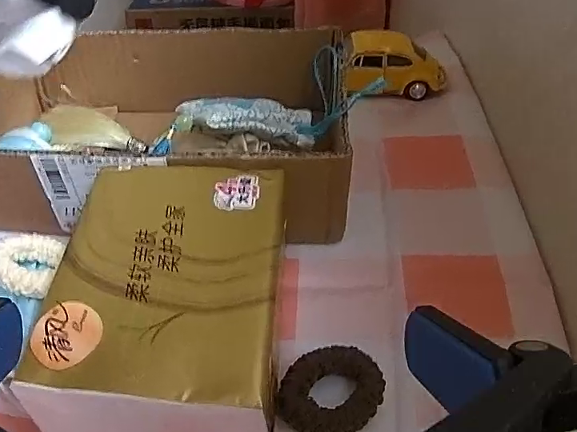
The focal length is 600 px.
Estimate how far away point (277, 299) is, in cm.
23.0
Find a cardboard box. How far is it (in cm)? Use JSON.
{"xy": [136, 74], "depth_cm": 41.9}
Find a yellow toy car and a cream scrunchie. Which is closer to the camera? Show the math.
Yellow toy car: pixel (385, 55), depth ≈ 42.2 cm
Cream scrunchie: pixel (6, 262), depth ≈ 27.4 cm
Comparison: 27.4 < 42.2
Answer: cream scrunchie
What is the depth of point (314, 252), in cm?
32.1
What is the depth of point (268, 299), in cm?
22.3
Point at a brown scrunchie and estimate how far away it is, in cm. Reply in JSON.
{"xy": [322, 424], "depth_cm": 22.5}
